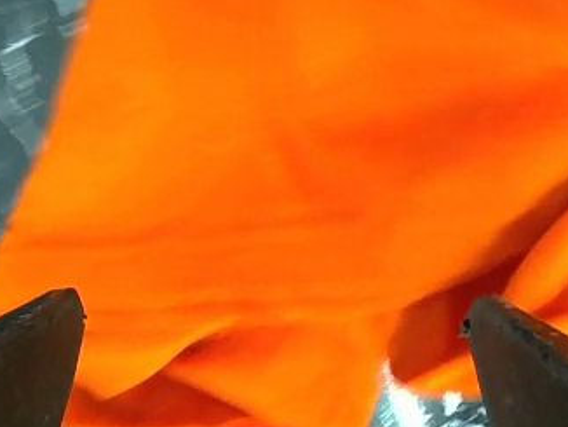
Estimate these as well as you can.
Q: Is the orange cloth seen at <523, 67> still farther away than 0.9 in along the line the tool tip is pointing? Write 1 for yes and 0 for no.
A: 1
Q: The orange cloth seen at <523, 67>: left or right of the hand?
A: Looks like right.
